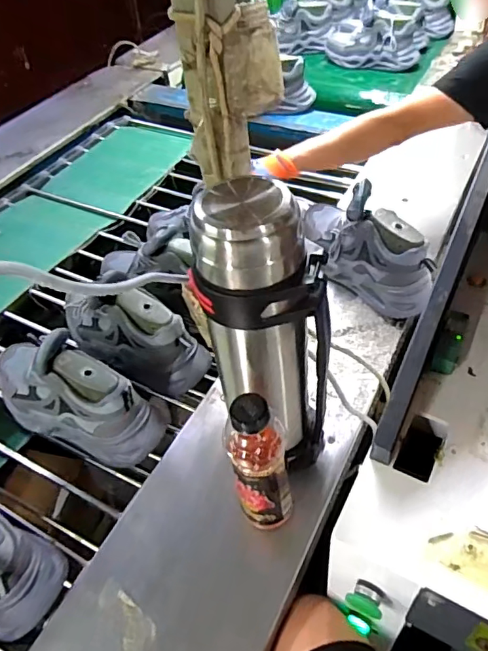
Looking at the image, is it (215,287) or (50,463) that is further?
(50,463)

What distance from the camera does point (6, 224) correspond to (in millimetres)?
1178

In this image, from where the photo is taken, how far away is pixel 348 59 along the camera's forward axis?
1.556 meters

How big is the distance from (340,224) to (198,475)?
488 mm

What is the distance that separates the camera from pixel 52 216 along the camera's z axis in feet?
4.041

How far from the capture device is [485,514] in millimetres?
483

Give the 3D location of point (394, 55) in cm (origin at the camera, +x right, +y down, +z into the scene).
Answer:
(46.9, -83.7, 151.6)

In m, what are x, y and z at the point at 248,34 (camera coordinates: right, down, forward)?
(0.004, -0.263, 0.447)

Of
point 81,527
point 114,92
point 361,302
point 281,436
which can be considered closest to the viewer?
point 281,436

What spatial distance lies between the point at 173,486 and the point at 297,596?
0.691ft

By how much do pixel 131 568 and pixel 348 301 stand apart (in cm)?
53.9

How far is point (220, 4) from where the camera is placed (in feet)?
1.345

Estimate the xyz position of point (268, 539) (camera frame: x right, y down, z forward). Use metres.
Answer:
(0.031, 0.271, 0.637)

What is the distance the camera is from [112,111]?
151.8 centimetres

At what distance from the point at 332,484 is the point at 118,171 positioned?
1.088 m

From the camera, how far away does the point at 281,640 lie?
582 millimetres

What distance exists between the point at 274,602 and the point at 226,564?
77mm

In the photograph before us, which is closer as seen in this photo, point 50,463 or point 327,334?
point 327,334

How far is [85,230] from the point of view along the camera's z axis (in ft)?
4.227

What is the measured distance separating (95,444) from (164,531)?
164mm

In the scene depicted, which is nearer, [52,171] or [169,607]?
[169,607]

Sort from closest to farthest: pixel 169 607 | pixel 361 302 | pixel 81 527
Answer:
pixel 169 607
pixel 361 302
pixel 81 527

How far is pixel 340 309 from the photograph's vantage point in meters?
0.871
